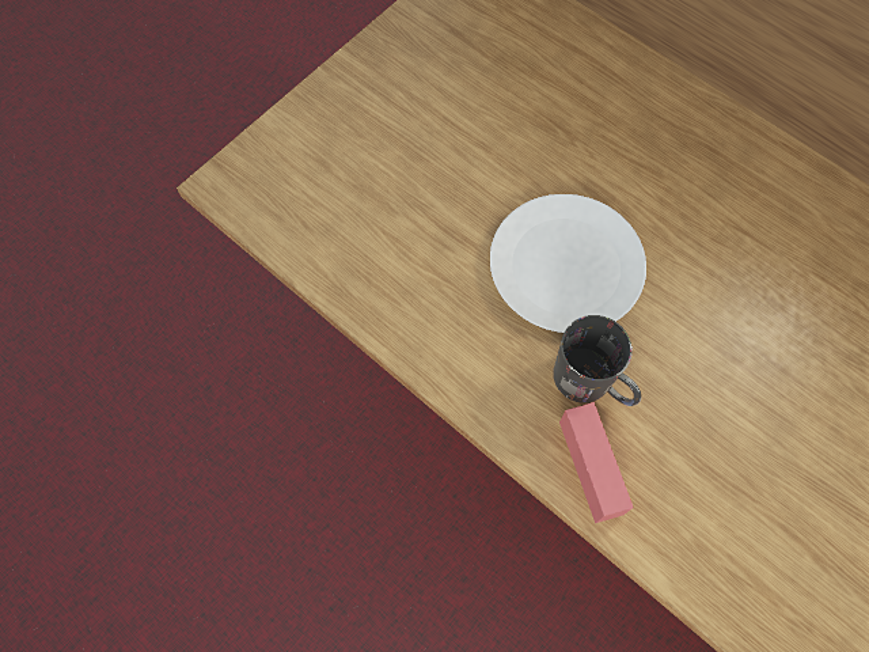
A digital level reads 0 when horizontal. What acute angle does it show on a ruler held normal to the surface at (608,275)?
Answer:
90°.
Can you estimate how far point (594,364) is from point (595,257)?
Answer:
17 cm.
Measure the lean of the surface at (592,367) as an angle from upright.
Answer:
90°.
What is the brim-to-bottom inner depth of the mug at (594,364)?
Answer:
11 cm.
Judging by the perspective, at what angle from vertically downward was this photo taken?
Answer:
23°.
